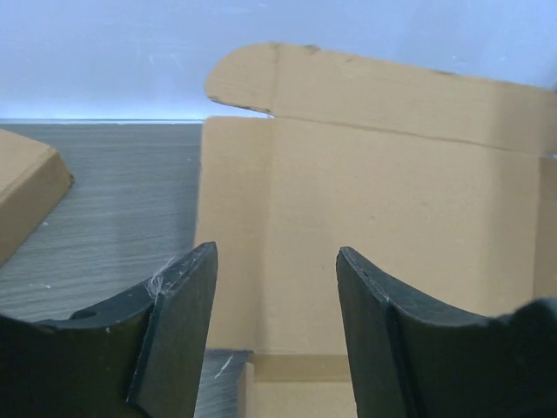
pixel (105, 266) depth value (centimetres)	33
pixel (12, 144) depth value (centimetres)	32
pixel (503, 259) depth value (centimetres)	30
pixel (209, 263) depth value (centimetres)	14
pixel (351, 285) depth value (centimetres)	12
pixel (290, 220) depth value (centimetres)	26
